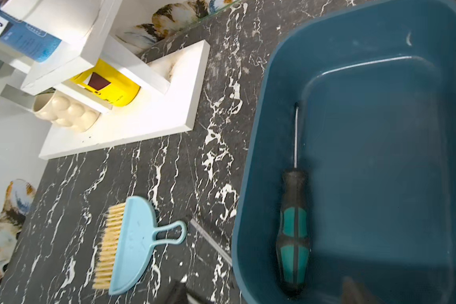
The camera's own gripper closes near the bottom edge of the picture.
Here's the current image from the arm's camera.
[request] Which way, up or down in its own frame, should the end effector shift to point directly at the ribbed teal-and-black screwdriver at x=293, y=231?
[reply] Down.
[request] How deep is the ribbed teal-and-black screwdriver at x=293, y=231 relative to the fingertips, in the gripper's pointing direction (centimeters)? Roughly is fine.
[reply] 11 cm.
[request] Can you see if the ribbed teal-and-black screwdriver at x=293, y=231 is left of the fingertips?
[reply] Nope.
